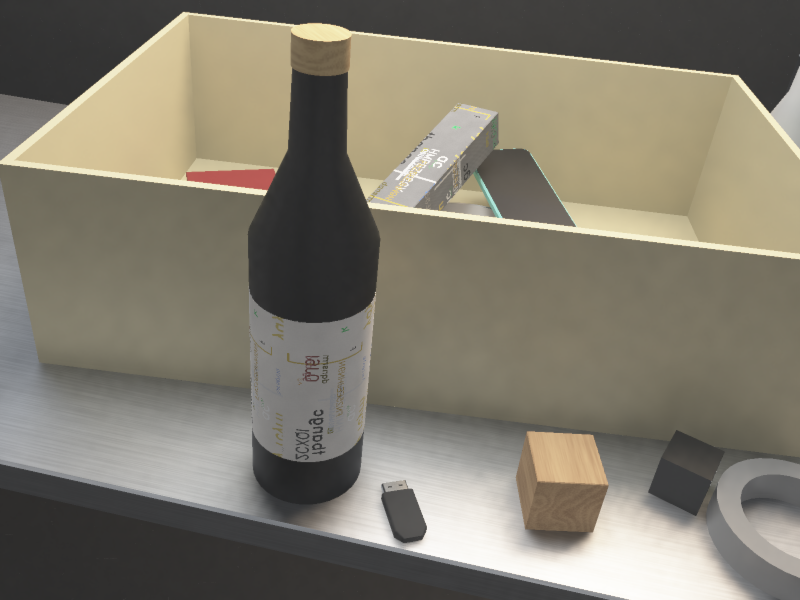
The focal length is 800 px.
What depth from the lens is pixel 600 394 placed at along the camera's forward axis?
597mm

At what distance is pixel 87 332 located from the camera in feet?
1.990

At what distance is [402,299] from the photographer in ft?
1.854

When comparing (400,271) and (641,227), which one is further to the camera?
(641,227)

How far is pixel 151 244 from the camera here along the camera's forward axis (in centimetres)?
55.8

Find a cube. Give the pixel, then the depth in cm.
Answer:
[685, 472], 54.4 cm

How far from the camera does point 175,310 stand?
588mm

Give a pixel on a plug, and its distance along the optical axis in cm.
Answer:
(403, 512), 52.5 cm

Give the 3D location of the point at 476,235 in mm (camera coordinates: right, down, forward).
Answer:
(51, -43, 532)

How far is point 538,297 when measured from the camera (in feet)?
1.819

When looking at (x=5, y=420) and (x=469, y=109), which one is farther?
(x=469, y=109)

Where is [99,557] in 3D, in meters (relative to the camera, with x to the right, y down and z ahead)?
(-0.528, 0.452, 1.401)

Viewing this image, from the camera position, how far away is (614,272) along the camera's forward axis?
0.538 metres

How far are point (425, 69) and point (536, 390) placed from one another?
42.4cm

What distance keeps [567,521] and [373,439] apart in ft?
0.494

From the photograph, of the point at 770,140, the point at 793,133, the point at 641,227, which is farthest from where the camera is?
the point at 641,227

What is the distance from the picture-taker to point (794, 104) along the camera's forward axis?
2.577 feet

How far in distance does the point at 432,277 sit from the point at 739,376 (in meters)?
0.235

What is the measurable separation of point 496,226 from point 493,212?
28.0 cm
